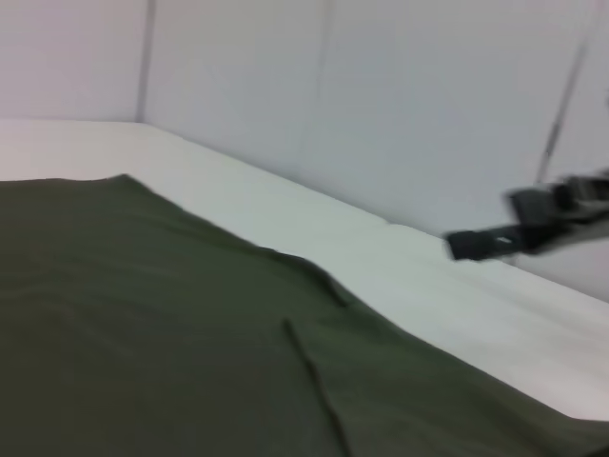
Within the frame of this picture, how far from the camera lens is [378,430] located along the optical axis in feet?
1.212

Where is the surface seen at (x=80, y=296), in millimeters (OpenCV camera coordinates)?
(-166, 49, 445)

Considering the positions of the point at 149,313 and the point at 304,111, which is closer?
the point at 149,313

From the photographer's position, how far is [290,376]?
0.406 meters

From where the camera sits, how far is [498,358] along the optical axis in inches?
20.41

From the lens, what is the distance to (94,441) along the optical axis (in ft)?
1.000

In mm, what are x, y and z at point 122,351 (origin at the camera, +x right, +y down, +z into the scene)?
(-117, 80, 388)

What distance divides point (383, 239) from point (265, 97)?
0.361 metres

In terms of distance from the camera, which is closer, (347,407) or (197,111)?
(347,407)

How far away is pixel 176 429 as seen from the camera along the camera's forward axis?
32.7 cm

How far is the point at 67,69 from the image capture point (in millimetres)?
998

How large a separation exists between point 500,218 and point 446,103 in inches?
7.19

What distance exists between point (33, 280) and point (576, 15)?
2.276 ft

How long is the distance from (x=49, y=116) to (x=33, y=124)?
0.194 feet

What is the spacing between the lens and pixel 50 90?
3.241ft

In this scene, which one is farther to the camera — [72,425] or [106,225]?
[106,225]

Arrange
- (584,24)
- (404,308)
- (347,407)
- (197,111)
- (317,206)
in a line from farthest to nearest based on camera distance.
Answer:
(197,111) > (317,206) > (584,24) > (404,308) > (347,407)

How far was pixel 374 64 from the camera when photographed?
0.885 metres

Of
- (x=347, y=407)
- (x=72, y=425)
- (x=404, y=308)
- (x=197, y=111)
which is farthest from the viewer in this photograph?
(x=197, y=111)

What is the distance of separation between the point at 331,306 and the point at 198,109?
659mm

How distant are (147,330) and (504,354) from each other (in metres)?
0.319

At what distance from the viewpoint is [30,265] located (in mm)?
476

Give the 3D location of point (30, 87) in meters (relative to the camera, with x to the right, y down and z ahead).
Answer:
(-0.437, -0.238, 0.958)
